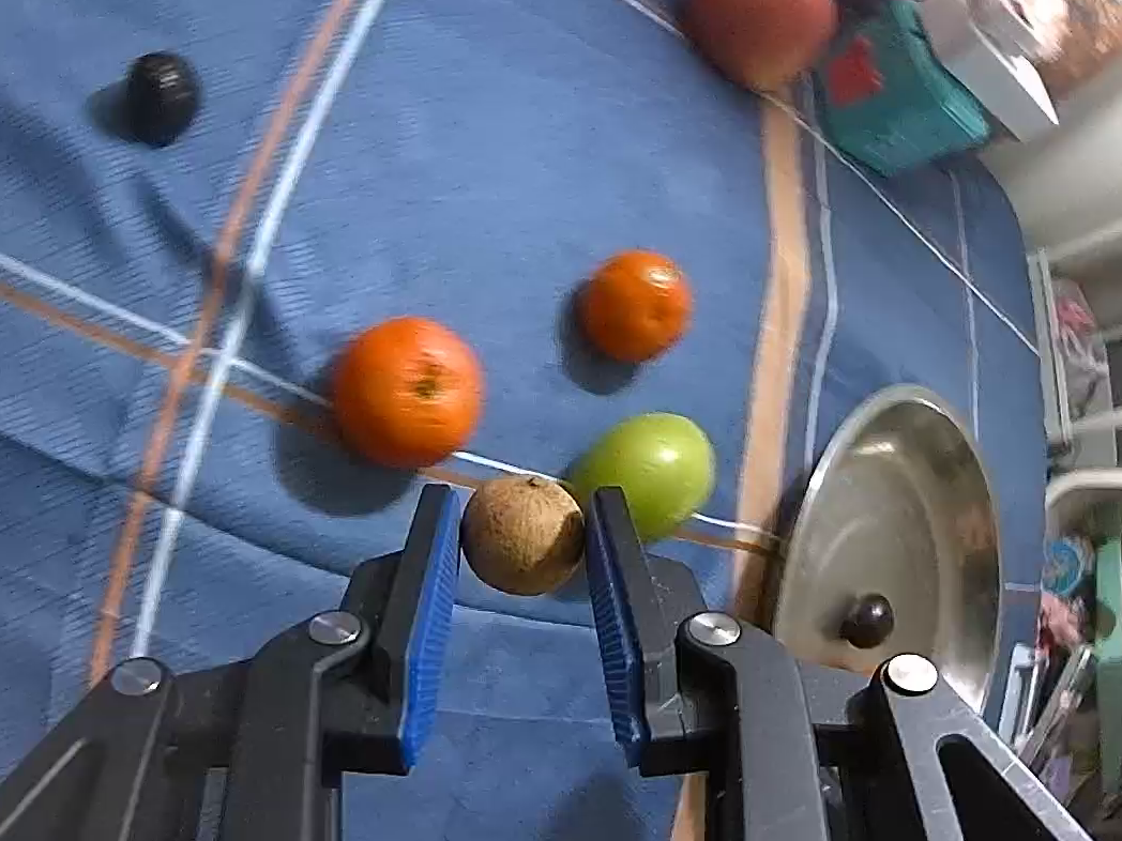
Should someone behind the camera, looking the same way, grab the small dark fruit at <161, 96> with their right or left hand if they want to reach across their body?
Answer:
Right
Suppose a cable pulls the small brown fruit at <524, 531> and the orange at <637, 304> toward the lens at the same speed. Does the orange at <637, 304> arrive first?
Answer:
No
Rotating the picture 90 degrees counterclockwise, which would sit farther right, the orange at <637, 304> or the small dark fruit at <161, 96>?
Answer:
The orange
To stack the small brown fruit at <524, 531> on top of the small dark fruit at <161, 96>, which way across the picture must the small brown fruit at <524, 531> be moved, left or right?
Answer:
Left
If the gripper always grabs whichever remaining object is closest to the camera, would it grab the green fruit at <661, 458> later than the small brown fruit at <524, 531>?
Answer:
Yes
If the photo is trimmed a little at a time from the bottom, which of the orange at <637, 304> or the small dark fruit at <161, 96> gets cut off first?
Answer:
The orange
